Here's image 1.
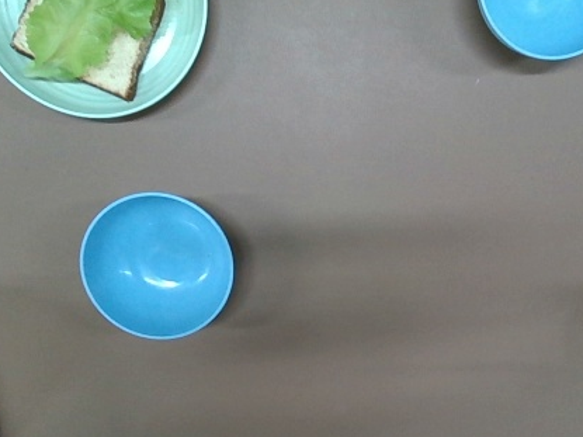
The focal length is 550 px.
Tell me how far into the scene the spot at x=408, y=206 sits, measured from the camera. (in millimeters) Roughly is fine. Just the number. 528
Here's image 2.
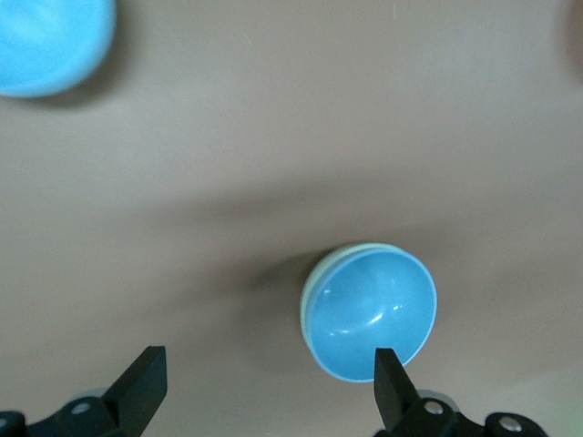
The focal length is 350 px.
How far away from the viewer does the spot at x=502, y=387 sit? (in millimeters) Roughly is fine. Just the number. 473
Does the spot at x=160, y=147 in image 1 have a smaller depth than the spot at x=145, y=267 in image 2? no
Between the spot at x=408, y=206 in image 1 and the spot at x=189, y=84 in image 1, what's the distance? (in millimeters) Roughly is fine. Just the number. 235
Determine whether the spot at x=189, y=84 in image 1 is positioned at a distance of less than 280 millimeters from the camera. no
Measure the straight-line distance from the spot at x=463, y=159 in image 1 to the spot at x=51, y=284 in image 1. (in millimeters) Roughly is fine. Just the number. 423
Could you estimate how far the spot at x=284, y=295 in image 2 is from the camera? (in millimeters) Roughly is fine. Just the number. 373
